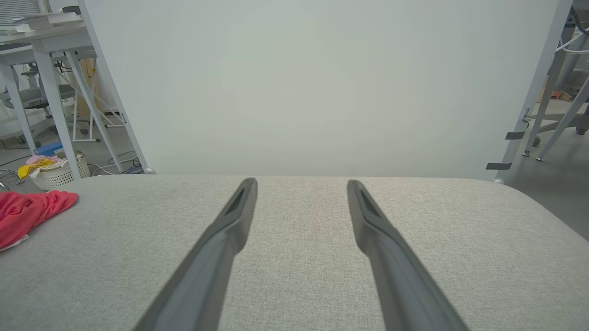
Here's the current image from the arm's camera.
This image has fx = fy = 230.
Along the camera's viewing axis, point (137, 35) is 24.2 inches out.
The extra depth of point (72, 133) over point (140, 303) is 79.6 inches.
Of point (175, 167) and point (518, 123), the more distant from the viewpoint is point (175, 167).
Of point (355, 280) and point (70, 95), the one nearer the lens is point (355, 280).
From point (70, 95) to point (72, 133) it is 17.2 inches.
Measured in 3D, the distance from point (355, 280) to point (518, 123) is 25.1 inches.
